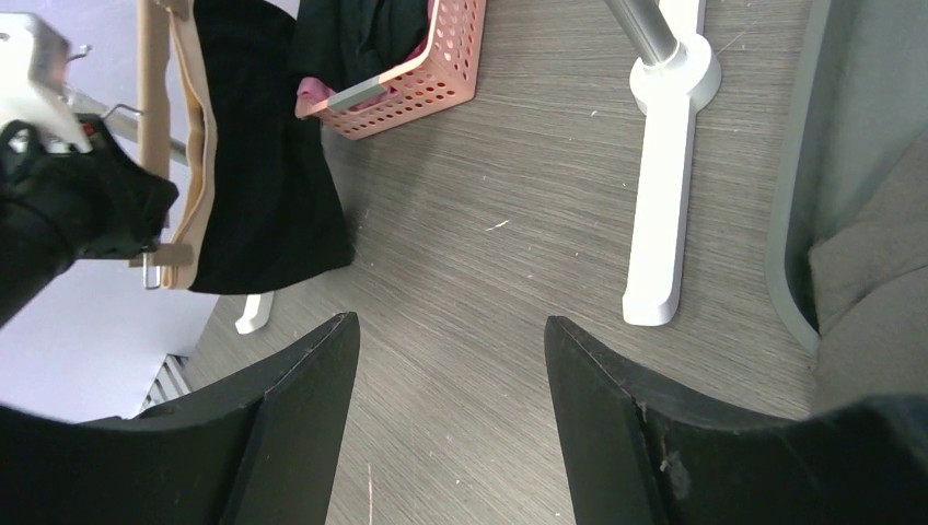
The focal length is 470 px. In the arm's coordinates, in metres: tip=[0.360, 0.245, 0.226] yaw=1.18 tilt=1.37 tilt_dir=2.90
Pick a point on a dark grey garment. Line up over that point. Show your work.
Dark grey garment: pixel (868, 261)
Going straight down, the gripper lands at: (646, 409)
Error right in the picture ≈ 0.123 m
Error up in the picture ≈ 0.042 m
Picture right, in the arm's axes = (cos(yaw), sin(yaw)) = (cos(1.18), sin(1.18)) = (0.381, 0.925)
Picture up, in the arm's axes = (-sin(yaw), cos(yaw)) = (-0.925, 0.381)
Move = error right * picture right + error up * picture up = 0.123 * (0.381, 0.925) + 0.042 * (-0.925, 0.381) = (0.008, 0.130) m
Target = tip + move = (0.360, 0.245) + (0.008, 0.130) = (0.368, 0.375) m
Length of the move = sqrt(0.008^2 + 0.130^2) = 0.130 m
Lined up before moving (within 0.02 m)? 0.130 >= 0.02, so no
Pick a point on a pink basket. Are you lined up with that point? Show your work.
Pink basket: pixel (430, 84)
Going straight down, the gripper lands at: (646, 409)
Error right in the picture ≈ -0.139 m
Error up in the picture ≈ 0.319 m
Picture right, in the arm's axes = (cos(yaw), sin(yaw)) = (cos(1.18), sin(1.18)) = (0.381, 0.925)
Picture up, in the arm's axes = (-sin(yaw), cos(yaw)) = (-0.925, 0.381)
Move = error right * picture right + error up * picture up = -0.139 * (0.381, 0.925) + 0.319 * (-0.925, 0.381) = (-0.348, -0.007) m
Target = tip + move = (0.360, 0.245) + (-0.348, -0.007) = (0.012, 0.238) m
Length of the move = sqrt((-0.348)^2 + (-0.007)^2) = 0.348 m
Lined up (within 0.02 m)? 0.348 >= 0.02, so no
